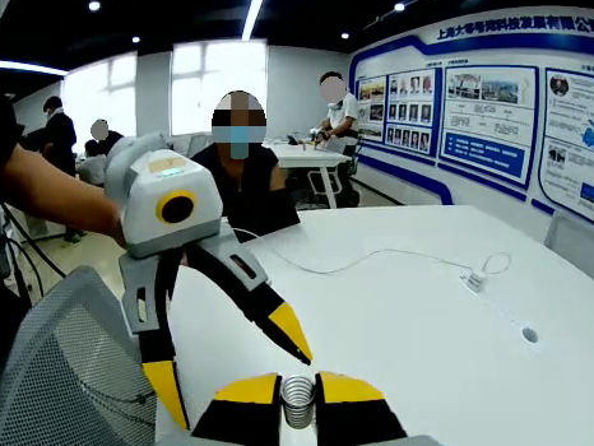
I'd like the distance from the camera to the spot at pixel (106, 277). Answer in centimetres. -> 189.7 centimetres.
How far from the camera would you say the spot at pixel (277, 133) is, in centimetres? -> 458.3 centimetres.
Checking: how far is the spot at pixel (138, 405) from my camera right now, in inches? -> 9.7 inches.
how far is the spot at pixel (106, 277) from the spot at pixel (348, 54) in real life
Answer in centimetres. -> 513.3 centimetres.
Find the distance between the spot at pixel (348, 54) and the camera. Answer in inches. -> 171.0 inches.
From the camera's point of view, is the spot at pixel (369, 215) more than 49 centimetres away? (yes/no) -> Yes.
